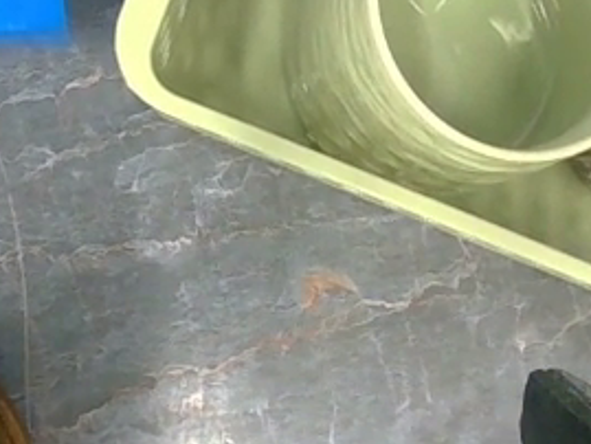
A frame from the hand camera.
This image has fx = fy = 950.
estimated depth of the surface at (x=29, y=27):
27.1 centimeters
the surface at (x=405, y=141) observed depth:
27.6 centimeters
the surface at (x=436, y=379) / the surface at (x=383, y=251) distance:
5.2 centimeters
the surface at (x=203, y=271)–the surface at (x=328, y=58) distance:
9.2 centimeters
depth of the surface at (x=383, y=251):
35.0 centimeters
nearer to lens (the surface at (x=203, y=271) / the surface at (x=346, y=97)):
The surface at (x=346, y=97)
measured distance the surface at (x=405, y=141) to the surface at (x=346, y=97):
2.4 centimeters
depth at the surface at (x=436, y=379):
35.3 centimeters
